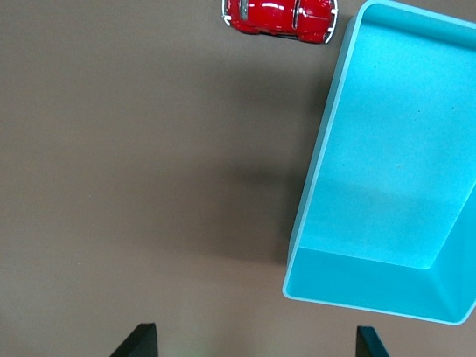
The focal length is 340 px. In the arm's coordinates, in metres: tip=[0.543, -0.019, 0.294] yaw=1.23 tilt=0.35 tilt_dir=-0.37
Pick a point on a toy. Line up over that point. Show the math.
Toy: at (308, 21)
Where the gripper would land: (272, 153)
Offset right in the picture ≈ 0.039 m
Offset up in the picture ≈ 0.144 m
Picture right, in the arm's axes = (cos(yaw), sin(yaw)) = (cos(1.23), sin(1.23)) = (0.334, 0.942)
Picture up, in the arm's axes = (-sin(yaw), cos(yaw)) = (-0.942, 0.334)
Move = offset right × picture right + offset up × picture up = 0.039 × (0.334, 0.942) + 0.144 × (-0.942, 0.334) = (-0.123, 0.085) m
Goal = tip + move = (0.543, -0.019) + (-0.123, 0.085) = (0.420, 0.066) m
Length of the move = √((-0.123)² + 0.085²) = 0.150 m
Lined up before the move (within 0.02 m)? 0.150 ≥ 0.02, so no
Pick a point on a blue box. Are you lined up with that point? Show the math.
Blue box: at (434, 168)
Where the gripper would land: (272, 153)
Offset right in the picture ≈ 0.207 m
Offset up in the picture ≈ -0.022 m
Picture right, in the arm's axes = (cos(yaw), sin(yaw)) = (cos(1.23), sin(1.23)) = (0.334, 0.942)
Picture up, in the arm's axes = (-sin(yaw), cos(yaw)) = (-0.942, 0.334)
Move = offset right × picture right + offset up × picture up = 0.207 × (0.334, 0.942) + (-0.022) × (-0.942, 0.334) = (0.090, 0.188) m
Goal = tip + move = (0.543, -0.019) + (0.090, 0.188) = (0.633, 0.169) m
Length of the move = √(0.090² + 0.188²) = 0.208 m
Lined up (within 0.02 m)? 0.208 ≥ 0.02, so no
